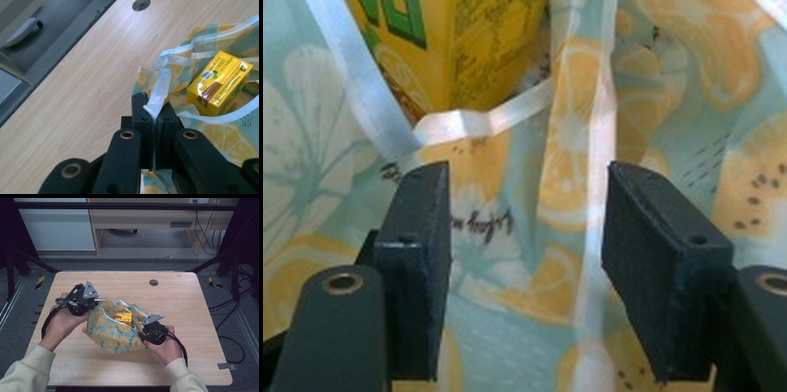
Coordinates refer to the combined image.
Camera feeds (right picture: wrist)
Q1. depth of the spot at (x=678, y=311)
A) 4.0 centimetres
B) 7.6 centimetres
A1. B

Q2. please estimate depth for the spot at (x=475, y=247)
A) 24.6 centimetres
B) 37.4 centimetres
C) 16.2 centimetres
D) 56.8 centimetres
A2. C

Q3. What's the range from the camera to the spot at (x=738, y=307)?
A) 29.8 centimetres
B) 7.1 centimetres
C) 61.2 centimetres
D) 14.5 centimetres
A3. B

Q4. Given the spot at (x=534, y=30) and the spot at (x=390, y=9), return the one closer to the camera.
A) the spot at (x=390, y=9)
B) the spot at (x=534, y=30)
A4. A

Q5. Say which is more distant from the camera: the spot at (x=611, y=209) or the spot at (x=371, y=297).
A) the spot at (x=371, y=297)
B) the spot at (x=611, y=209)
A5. B

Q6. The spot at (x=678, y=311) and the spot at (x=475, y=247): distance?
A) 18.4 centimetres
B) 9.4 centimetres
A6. B

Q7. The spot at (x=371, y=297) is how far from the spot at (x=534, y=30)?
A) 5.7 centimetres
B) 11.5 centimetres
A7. B

